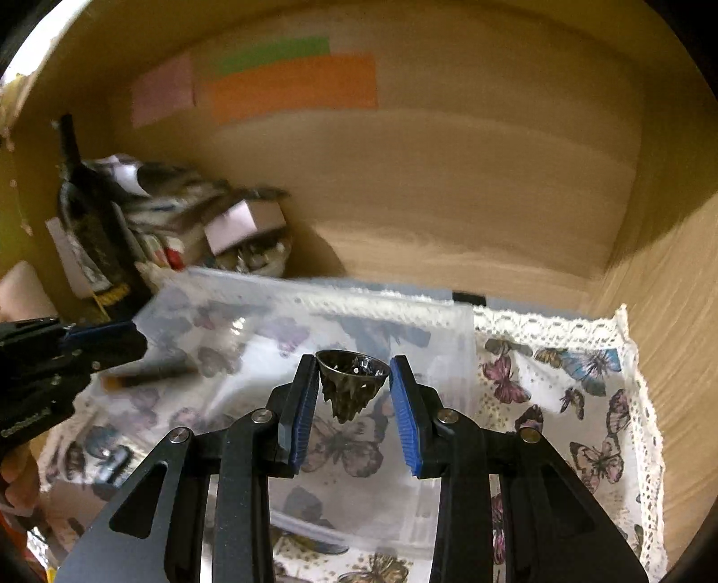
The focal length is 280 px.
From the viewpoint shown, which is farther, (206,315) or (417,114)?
(206,315)

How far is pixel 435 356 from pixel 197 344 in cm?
24.0

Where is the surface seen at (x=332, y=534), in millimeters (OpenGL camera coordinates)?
(-13, -153, -130)

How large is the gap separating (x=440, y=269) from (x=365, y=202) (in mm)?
123

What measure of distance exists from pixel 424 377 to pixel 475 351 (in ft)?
0.200

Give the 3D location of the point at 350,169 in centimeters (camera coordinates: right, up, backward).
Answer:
(-0.2, 14.1, -28.2)

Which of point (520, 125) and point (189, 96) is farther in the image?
point (189, 96)

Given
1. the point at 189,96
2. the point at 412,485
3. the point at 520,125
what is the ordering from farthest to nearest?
the point at 189,96, the point at 520,125, the point at 412,485

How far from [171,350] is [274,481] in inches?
6.96

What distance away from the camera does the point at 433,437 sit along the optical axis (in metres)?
0.072

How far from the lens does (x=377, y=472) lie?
0.165 m

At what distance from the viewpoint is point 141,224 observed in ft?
0.799

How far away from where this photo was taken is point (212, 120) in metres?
0.268

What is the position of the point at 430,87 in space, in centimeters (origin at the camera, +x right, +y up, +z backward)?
(7.6, 20.4, -20.4)

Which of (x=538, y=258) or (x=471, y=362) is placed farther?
(x=538, y=258)

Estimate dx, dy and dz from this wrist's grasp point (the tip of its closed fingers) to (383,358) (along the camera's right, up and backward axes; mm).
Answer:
(27, -19, -115)

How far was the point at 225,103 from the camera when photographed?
251 mm

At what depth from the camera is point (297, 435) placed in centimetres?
7.5

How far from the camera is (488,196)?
25.9 cm

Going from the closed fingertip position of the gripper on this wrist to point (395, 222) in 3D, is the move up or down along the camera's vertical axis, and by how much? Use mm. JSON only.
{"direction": "up", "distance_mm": 124}

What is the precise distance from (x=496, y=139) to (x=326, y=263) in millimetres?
259

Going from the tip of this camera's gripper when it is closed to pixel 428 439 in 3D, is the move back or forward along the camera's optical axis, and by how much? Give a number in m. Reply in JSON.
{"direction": "back", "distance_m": 0.059}

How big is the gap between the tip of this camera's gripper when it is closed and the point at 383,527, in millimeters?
114

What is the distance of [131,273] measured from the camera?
0.858ft

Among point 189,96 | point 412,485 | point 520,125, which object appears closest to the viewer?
point 412,485

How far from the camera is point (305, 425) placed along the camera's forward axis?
0.278ft

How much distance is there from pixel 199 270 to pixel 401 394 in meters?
0.225
